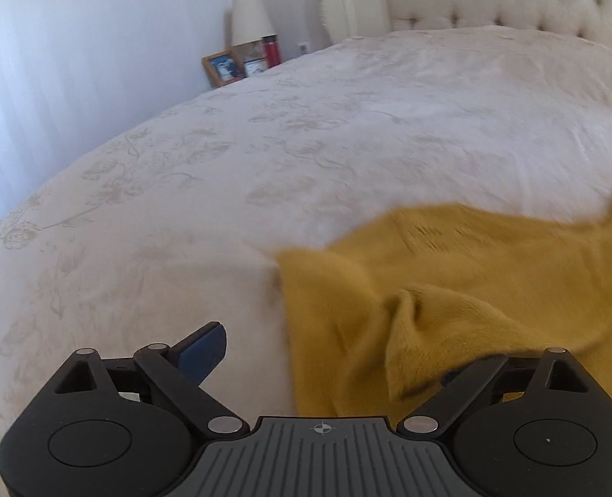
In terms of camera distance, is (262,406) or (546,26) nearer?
(262,406)

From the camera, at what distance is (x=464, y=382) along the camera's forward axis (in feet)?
0.243

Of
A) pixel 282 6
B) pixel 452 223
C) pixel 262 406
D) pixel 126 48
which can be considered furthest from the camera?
pixel 282 6

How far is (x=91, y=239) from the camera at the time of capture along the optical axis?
273 mm

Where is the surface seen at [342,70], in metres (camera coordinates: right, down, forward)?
(0.078, -0.401, 0.663)

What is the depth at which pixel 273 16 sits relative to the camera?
119.2 cm

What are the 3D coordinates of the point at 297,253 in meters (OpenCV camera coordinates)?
(-0.005, 0.003, 0.188)

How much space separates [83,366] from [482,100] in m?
0.541

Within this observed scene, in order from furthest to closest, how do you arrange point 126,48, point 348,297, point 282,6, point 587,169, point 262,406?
point 282,6
point 126,48
point 587,169
point 348,297
point 262,406

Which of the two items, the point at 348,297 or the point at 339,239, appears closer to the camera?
the point at 348,297

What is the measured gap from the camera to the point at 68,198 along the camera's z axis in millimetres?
344

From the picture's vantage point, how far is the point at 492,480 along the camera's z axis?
0.124ft

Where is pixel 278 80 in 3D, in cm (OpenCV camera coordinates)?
(-5.9, -34.0, 60.9)

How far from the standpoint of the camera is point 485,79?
0.518 m

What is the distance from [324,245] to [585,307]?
16.1cm

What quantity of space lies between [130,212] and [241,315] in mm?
200

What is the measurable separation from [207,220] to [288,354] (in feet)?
0.463

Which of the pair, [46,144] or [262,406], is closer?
[262,406]

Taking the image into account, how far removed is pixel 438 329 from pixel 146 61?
1334mm

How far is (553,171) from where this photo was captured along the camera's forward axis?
23.6 cm

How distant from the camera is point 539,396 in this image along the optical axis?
0.190 feet

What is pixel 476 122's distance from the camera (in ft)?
1.119

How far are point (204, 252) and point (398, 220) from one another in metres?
0.131
